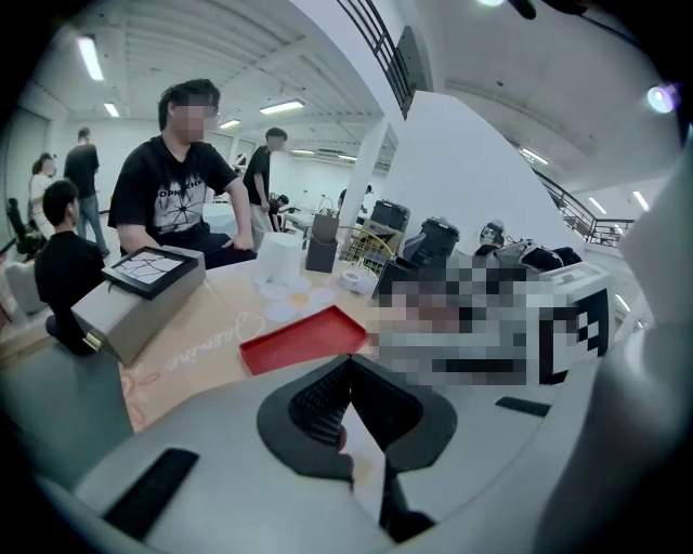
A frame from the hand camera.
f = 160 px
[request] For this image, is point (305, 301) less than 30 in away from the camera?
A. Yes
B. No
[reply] A. Yes
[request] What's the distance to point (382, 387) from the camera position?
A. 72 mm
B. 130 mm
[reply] A. 72 mm
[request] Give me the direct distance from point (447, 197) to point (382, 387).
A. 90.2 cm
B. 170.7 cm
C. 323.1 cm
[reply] C. 323.1 cm
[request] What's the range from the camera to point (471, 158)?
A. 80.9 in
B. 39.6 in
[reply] A. 80.9 in
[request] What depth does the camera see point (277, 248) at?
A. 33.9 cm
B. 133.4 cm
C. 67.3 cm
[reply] A. 33.9 cm
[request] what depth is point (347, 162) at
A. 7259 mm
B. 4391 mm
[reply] B. 4391 mm
